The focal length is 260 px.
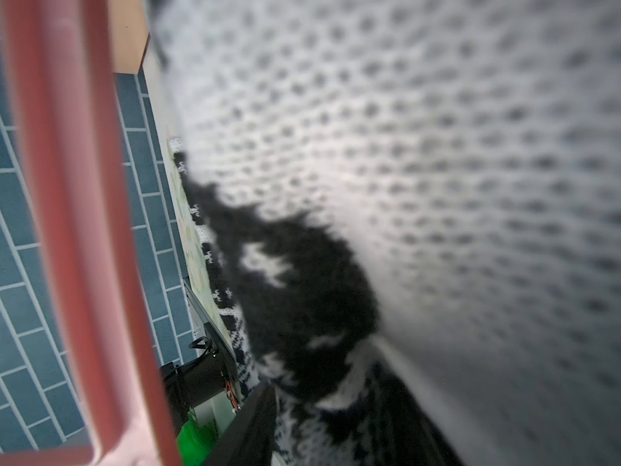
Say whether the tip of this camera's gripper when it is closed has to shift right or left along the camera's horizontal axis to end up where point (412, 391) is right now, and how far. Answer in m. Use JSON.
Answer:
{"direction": "right", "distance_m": 0.026}

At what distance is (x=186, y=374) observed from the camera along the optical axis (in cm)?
40.2

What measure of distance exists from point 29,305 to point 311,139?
0.712 meters

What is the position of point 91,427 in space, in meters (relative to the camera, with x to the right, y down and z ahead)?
(-0.063, 0.053, 0.078)

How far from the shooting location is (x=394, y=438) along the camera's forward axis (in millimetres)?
83

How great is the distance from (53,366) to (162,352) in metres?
0.189

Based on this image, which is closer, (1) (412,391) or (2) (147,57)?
(1) (412,391)

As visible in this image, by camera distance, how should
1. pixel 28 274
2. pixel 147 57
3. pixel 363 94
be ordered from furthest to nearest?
pixel 28 274 → pixel 147 57 → pixel 363 94

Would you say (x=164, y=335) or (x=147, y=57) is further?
(x=164, y=335)

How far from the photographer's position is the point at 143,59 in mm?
458

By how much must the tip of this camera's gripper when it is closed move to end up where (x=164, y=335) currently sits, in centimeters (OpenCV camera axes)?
(-36.4, 18.3, 56.9)

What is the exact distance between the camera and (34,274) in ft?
1.682

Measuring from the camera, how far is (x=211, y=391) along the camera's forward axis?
42.8cm

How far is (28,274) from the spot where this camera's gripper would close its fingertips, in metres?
0.664

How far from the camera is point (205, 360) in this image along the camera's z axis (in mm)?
419

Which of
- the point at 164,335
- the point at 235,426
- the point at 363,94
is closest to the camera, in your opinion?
the point at 363,94

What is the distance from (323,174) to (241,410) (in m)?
0.068

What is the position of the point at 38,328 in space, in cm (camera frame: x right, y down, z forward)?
(-51.8, 17.0, 52.8)

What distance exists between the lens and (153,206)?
601 mm

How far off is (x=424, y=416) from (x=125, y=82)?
26.99 inches

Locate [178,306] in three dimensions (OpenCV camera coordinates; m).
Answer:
(-0.326, 0.171, 0.668)

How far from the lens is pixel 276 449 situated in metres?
0.112

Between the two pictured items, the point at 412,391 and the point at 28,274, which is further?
the point at 28,274

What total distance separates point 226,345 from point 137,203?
0.370m

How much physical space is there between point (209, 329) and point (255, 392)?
43.2cm

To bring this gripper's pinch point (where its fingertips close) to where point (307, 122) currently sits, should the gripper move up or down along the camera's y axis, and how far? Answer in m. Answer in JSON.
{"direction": "up", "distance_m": 0.073}

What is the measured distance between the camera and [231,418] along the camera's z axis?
53.4 centimetres
